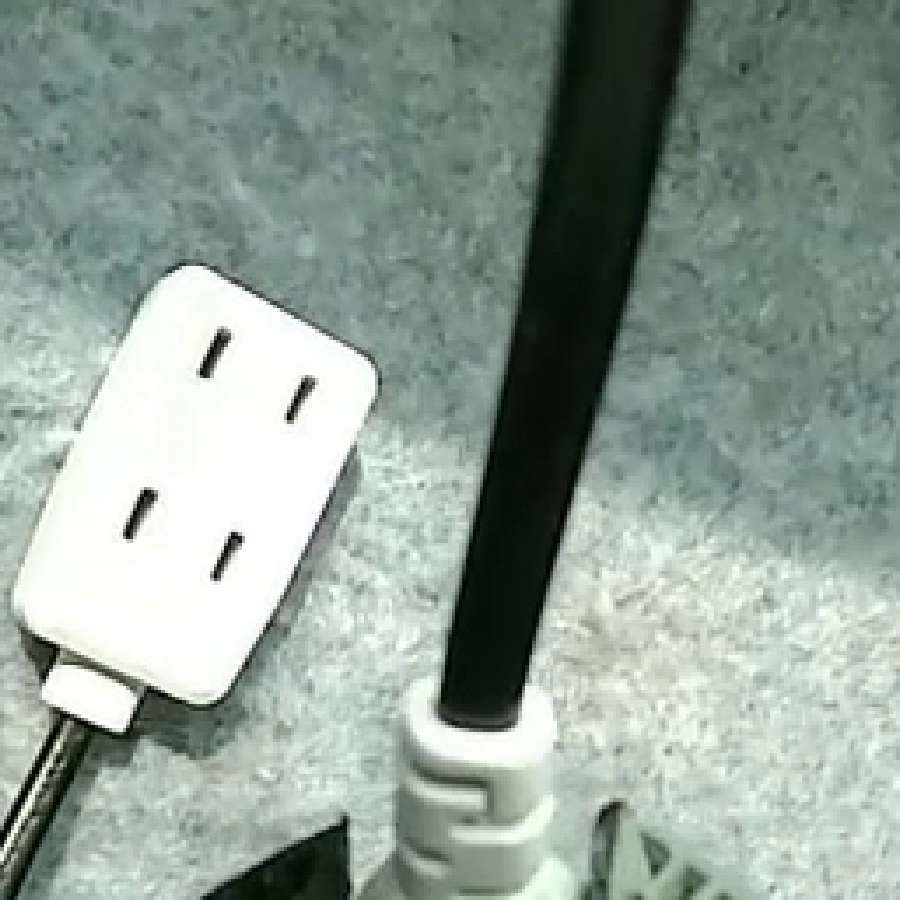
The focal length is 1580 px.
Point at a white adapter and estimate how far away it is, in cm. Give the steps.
Pixel: (208, 460)
Opposite edges: (85, 718), (278, 309)
Size in the image = √((278 - 85)² + (718 - 309)²) = 452 px
True size ≈ 5.6 cm
Depth = focal length × true size / size in the image = 1580 × 5.6 / 452 = 19.6 cm
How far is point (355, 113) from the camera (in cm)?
21.3
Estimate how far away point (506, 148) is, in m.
0.22
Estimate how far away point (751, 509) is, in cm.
24.3
